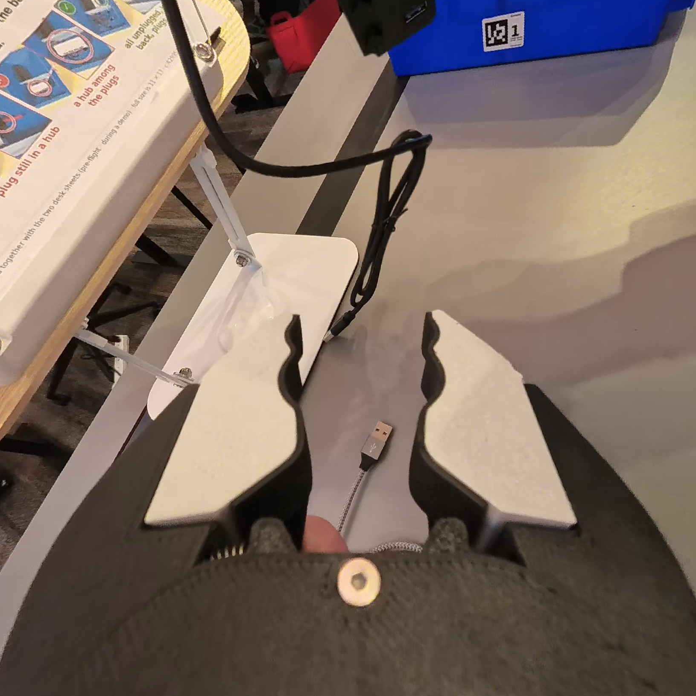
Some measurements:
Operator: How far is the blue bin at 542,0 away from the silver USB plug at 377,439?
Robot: About 41.6 cm.
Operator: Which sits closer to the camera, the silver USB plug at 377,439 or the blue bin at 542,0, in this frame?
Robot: The silver USB plug.
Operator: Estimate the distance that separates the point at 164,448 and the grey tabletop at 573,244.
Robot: About 29.3 cm.
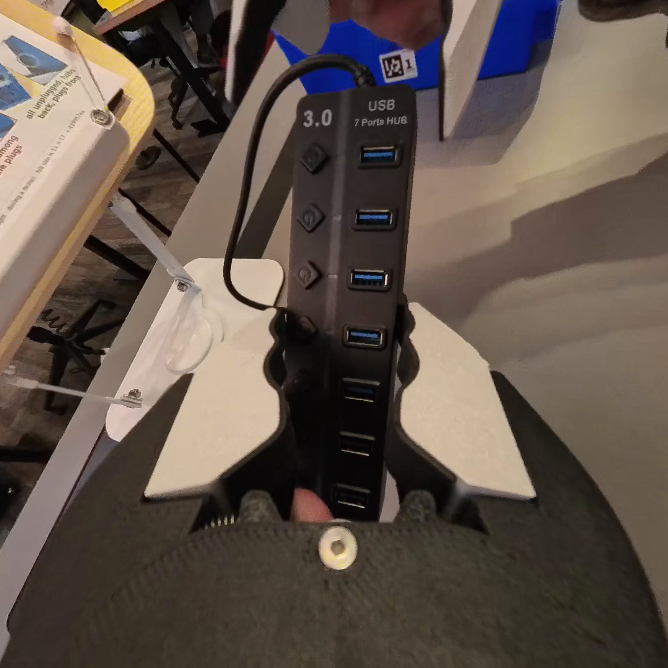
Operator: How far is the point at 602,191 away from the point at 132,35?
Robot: About 310.7 cm.
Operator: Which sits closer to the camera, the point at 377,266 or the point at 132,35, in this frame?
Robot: The point at 377,266.
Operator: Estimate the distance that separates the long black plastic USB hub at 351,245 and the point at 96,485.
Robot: About 10.0 cm.
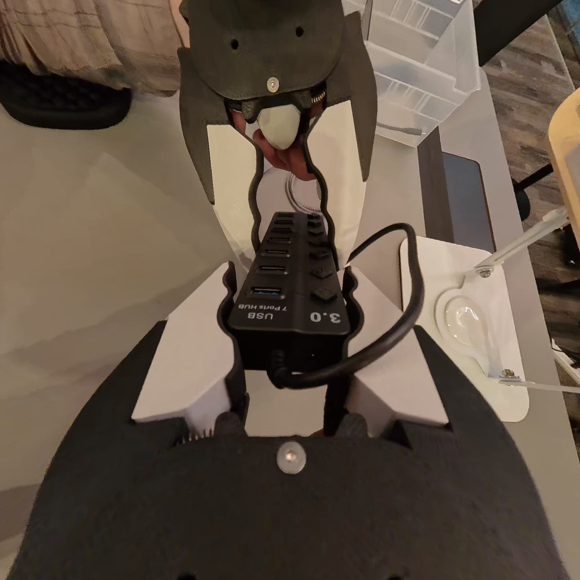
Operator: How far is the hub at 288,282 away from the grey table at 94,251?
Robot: About 24.6 cm.
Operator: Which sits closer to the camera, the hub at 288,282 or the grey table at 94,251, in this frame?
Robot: The hub.
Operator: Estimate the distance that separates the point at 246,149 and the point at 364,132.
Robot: About 6.4 cm.
